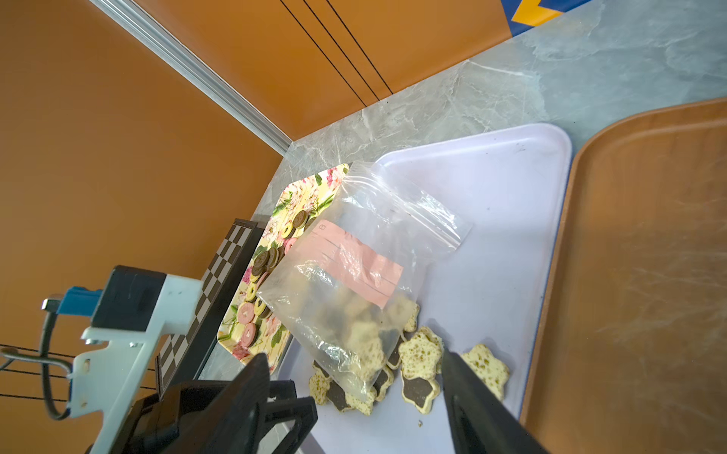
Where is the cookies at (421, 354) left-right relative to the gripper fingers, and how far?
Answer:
It comes to 4.6cm to the right.
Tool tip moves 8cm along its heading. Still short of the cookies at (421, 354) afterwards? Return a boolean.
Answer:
false
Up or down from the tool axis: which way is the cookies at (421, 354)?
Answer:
The gripper should go down.
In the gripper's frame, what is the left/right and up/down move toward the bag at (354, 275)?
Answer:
Move 0.2cm to the left and 4.1cm down.
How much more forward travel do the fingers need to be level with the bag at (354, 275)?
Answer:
Estimated 10.4cm.
